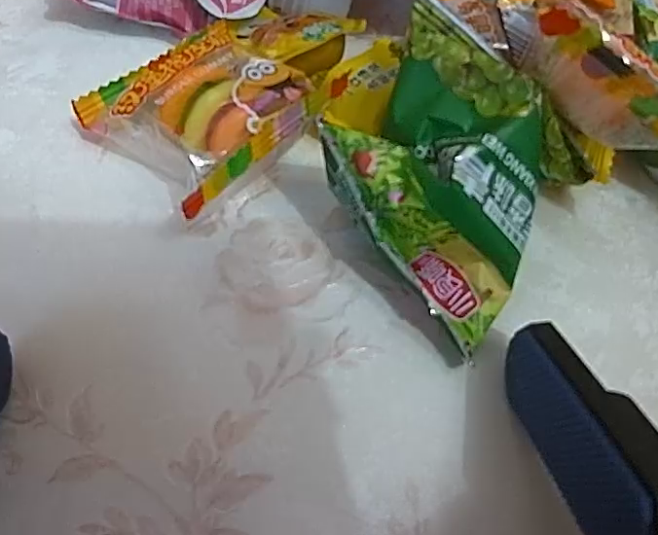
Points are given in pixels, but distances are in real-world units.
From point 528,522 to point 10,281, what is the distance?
0.120 m

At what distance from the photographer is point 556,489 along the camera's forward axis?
0.106 m

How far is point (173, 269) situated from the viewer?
5.05 inches

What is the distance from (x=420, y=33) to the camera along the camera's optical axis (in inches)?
4.88

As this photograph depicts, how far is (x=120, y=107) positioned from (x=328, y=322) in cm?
7.8

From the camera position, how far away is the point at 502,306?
0.392 ft

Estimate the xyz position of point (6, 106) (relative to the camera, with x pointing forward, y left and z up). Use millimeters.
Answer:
(155, 96, 46)

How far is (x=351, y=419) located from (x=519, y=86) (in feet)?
0.242

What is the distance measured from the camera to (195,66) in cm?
14.4

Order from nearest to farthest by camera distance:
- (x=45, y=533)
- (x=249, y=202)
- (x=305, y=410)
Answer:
1. (x=45, y=533)
2. (x=305, y=410)
3. (x=249, y=202)

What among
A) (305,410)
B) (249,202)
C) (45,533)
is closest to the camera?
(45,533)

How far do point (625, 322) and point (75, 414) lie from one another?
12.1 cm

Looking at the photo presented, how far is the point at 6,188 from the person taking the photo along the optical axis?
0.137 metres

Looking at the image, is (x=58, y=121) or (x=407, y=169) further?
(x=58, y=121)

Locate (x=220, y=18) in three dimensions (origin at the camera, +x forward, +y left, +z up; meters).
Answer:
(0.164, 0.032, 0.073)

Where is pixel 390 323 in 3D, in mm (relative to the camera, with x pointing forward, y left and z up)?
(126, -13, -12)

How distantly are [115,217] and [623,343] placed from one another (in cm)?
12.3

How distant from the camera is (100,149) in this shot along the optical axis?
148 mm

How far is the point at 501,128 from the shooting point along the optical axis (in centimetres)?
11.3

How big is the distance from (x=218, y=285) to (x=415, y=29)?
71 millimetres

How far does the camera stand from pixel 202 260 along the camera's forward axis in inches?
5.14

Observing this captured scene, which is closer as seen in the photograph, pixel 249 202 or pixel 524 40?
pixel 524 40

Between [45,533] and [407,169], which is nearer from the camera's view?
[45,533]
